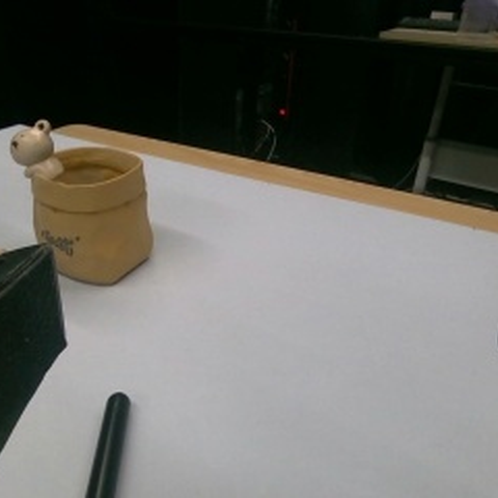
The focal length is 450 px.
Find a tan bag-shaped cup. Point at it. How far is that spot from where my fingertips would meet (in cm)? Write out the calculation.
Where the fingertips would meet: pixel (279, 275), depth ≈ 11.2 cm
Tan bag-shaped cup: pixel (94, 223), depth ≈ 29.1 cm
Ahead = object depth − fingertip depth = 29.1 − 11.2 = 17.9 cm
Right of the fingertips ≈ -10.5 cm
Down from the fingertips ≈ -2.3 cm
Distance = √(ahead² + right² + down²) = √(17.9² + (-10.5)² + (-2.3)²) = 20.9 cm
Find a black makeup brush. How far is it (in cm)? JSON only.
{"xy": [106, 443], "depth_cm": 20.0}
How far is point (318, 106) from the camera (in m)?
1.685
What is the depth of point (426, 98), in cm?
159.9
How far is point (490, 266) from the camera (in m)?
0.345
